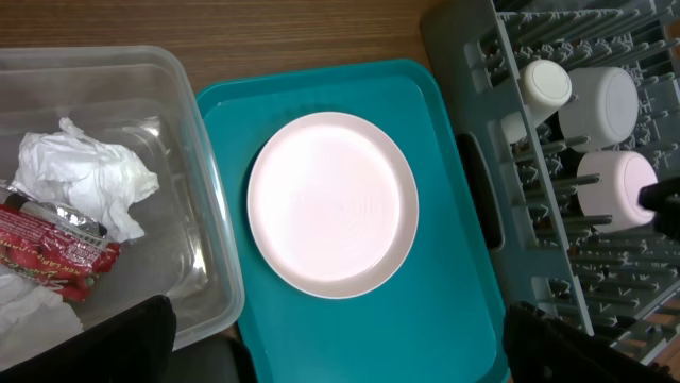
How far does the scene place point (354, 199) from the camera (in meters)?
0.370

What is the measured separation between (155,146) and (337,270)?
204 millimetres

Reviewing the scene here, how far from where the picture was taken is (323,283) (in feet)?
1.115

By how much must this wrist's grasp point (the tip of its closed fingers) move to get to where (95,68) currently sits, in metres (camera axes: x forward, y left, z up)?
(0.118, 0.153, 0.111)

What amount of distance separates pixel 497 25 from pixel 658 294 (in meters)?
0.397

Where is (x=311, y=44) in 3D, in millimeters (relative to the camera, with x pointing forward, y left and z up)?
(383, 33, 165)

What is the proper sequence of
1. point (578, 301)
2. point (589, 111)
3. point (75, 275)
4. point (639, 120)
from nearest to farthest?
point (75, 275) → point (578, 301) → point (589, 111) → point (639, 120)

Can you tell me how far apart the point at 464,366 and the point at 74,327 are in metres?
0.390

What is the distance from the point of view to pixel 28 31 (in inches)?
10.93

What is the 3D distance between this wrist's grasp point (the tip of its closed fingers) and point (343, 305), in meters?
0.272

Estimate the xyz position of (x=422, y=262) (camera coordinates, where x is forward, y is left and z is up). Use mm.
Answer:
(402, -94, -81)

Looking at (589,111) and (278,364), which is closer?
(278,364)

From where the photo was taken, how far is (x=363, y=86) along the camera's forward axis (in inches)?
15.76

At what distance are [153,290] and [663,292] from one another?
59.3cm

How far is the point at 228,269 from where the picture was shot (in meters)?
0.222

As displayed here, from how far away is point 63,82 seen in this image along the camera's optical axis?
0.220 metres

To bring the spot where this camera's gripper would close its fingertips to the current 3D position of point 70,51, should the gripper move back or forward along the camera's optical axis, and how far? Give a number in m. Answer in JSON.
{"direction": "forward", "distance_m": 0.107}

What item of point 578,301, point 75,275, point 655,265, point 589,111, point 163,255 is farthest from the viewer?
point 655,265

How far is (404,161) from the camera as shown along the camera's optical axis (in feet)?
1.253

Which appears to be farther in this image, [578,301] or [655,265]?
[655,265]

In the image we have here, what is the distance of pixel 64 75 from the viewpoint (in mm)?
212

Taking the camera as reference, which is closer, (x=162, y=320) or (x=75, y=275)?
(x=162, y=320)

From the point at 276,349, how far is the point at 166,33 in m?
0.314

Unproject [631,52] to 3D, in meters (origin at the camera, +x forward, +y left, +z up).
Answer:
(0.509, -0.433, 0.209)

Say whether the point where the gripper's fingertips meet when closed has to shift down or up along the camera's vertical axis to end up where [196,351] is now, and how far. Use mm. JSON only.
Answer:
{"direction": "down", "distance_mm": 101}

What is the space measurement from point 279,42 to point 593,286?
510mm

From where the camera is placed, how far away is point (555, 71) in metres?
0.371
